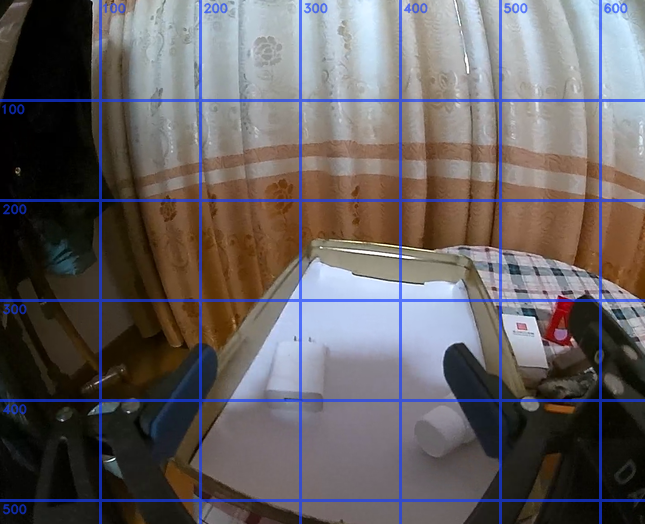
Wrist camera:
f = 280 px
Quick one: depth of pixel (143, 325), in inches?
Roughly 42.0in
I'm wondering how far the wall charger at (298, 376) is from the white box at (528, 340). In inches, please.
Roughly 7.9in
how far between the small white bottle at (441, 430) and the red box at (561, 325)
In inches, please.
Roughly 7.7in
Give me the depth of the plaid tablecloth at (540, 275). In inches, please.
Roughly 12.6in
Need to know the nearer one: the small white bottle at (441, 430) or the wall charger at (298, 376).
The small white bottle
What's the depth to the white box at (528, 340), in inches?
Roughly 7.5in
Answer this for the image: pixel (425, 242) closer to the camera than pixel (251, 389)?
Nope
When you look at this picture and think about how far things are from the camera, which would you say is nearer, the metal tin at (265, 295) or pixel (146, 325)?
The metal tin at (265, 295)
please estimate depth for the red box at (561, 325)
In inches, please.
Roughly 7.7in
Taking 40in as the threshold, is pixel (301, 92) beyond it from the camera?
Nope
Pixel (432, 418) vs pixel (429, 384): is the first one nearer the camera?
Yep
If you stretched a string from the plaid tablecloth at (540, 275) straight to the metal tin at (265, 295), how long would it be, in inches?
Roughly 15.2in
